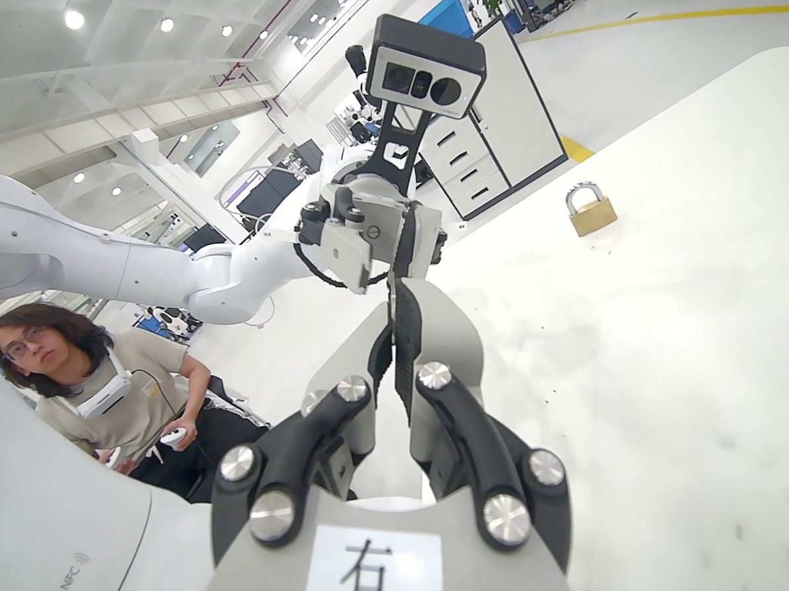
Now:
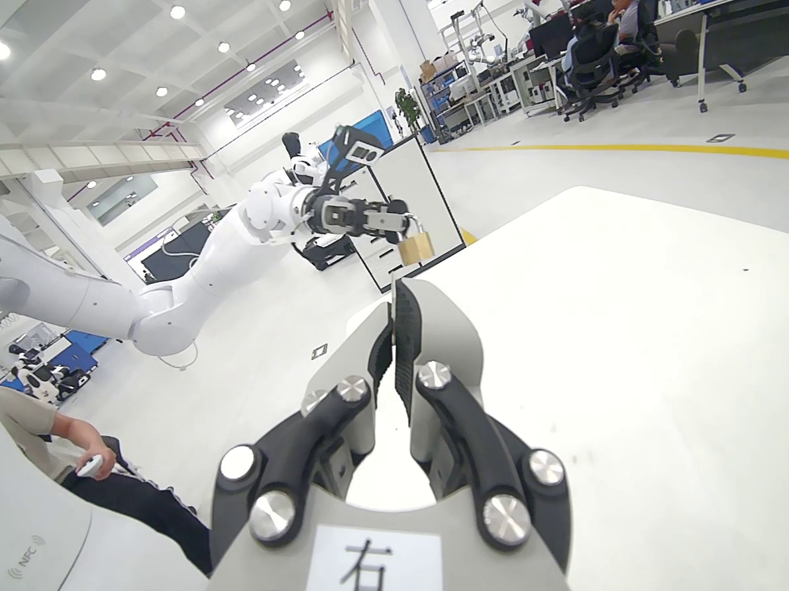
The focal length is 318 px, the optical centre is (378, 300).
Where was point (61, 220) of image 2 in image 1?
[164, 176]
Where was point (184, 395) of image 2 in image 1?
[281, 333]
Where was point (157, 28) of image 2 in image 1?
out of view
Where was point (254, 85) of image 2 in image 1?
[314, 3]
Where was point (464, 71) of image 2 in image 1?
out of view
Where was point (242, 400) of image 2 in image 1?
[331, 339]
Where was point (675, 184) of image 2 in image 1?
out of view
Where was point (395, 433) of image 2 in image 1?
hidden
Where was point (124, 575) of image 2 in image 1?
[184, 578]
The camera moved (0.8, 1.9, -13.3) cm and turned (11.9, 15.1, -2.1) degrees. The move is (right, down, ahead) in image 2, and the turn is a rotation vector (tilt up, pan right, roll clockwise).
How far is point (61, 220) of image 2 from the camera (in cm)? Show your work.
In image 1: (164, 176)
Lens distortion: too large to triangulate
Estimated depth ~ 368.8 cm
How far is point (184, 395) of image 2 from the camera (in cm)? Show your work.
In image 1: (281, 333)
Lens distortion: too large to triangulate
Estimated depth ~ 278.6 cm
